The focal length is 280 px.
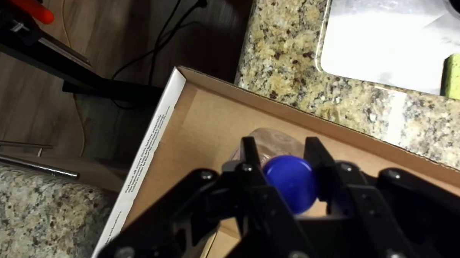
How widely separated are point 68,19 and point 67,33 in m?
0.066

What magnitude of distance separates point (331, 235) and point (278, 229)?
2.1 cm

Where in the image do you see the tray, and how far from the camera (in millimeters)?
(211, 115), 330 millimeters

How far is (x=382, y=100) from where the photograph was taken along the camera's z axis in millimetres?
323

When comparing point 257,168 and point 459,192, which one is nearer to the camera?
point 257,168

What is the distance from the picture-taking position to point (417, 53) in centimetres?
36.9

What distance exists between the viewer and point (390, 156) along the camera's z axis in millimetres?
298

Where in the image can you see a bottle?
(278,144)

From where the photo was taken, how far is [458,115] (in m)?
0.316

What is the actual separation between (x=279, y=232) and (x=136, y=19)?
1.370 metres

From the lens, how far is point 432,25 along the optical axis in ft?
1.242

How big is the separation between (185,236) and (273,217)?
3.4cm

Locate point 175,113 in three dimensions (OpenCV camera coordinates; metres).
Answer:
(-0.064, -0.018, 0.333)

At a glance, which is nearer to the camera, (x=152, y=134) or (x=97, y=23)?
(x=152, y=134)

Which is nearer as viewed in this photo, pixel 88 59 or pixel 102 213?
pixel 102 213

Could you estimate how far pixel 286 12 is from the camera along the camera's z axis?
0.344 meters

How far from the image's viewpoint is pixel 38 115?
1.244 meters

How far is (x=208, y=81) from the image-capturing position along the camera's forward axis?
1.008ft

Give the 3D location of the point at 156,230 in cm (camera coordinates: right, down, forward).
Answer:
(-2.3, 3.3, 8.9)
